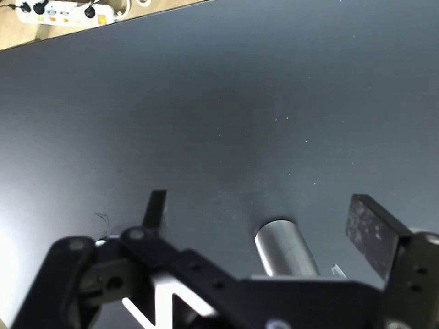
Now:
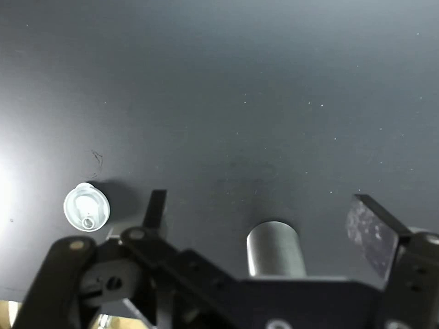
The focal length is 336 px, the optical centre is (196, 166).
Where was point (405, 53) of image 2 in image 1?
[348, 54]
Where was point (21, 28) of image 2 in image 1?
out of view
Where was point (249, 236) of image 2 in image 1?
[257, 238]
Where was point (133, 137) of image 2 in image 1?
[129, 191]
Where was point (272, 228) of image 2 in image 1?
[276, 229]
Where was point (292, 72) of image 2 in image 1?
[254, 98]
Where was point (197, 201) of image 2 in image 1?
[203, 224]
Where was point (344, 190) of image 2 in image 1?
[326, 178]
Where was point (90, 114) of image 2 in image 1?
[84, 184]
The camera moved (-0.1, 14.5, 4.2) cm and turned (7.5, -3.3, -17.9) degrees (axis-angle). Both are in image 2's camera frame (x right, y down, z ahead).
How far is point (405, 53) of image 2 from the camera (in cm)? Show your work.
Match in image 1: (348, 54)
Lens distortion: small
Without the rotation = (348, 54) rotated by (-7.5, 3.3, 17.9) degrees = (388, 152)
Shift in y = 152 - 53 = 99 px
Pixels from centre = 152 - 166 = -14 px
Depth = (focal length * move down - pixels from centre * move ahead) / shift = (336 * 14.5 - (-14) * 4.2) / 99 = (4872 - (-58.8)) / 99 = 4930.8 / 99 = 49.8 cm
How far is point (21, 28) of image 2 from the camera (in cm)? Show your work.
Match in image 1: out of view, so can't triangulate
Estimated depth ≈ 55.6 cm
